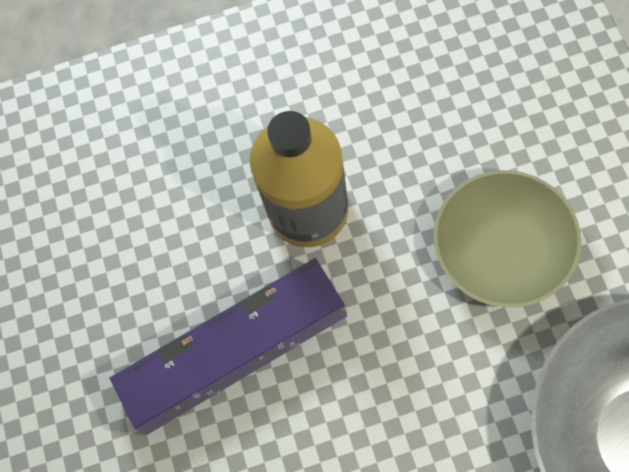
The box at (x=228, y=347) and the bottle at (x=301, y=179) sit about 146 mm from each other.
The bottle at (x=301, y=179) sits 637 mm from the camera.
The distance of the bowl at (x=507, y=238) from the point at (x=561, y=402) is about 140 mm.
Straight-line distance, the point at (x=463, y=206) to the point at (x=179, y=362): 261 mm.
